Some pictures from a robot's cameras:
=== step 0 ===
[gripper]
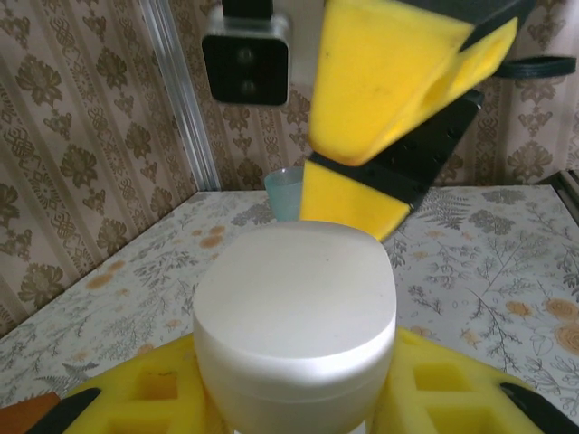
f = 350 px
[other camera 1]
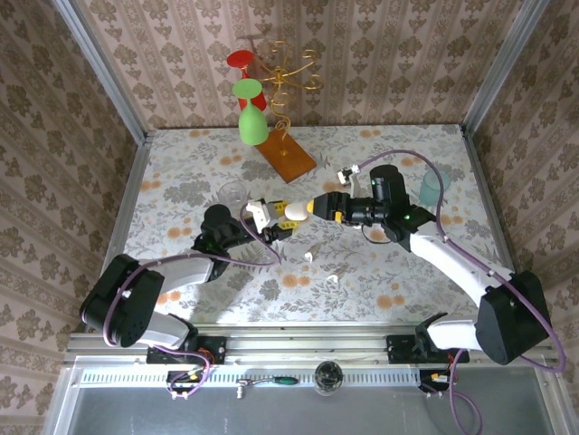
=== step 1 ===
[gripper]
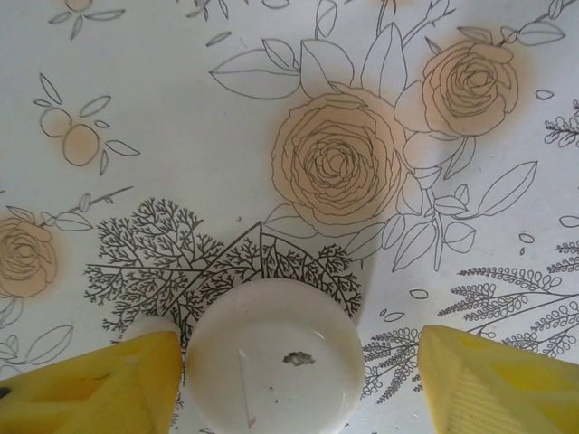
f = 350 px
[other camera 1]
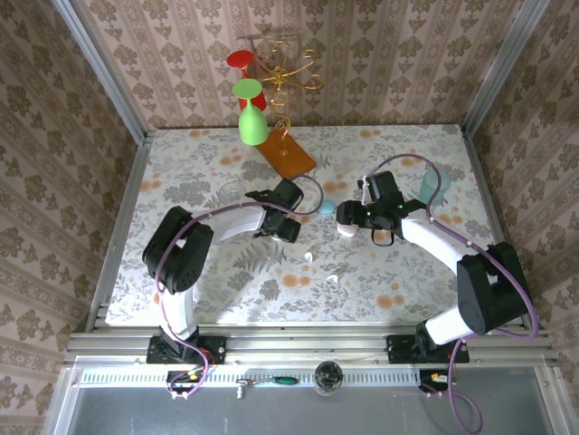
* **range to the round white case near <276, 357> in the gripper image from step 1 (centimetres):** 8.8
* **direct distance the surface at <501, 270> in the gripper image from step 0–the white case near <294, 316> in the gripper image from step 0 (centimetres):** 43.0
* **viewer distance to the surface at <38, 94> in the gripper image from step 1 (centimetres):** 10.5
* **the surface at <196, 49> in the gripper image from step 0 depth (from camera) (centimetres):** 73.7
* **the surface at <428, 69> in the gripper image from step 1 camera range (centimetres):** 9.8
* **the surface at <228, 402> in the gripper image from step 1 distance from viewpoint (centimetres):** 9.1
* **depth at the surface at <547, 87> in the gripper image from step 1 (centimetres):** 9.6
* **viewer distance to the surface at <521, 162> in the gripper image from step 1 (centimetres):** 9.9
